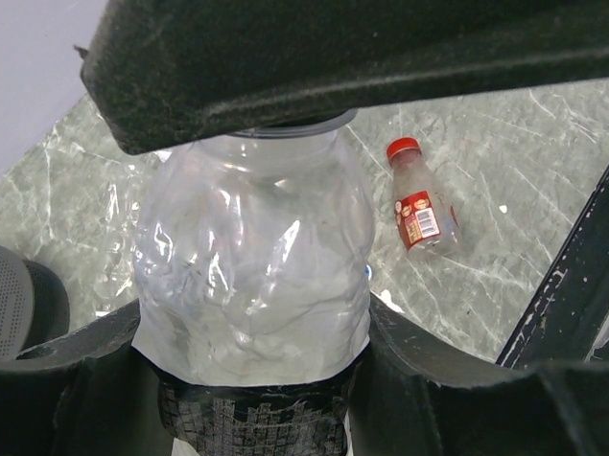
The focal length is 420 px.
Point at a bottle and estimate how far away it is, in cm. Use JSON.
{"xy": [249, 260], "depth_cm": 7.7}
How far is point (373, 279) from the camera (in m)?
0.476
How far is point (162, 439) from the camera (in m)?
0.107
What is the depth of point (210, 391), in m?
0.086
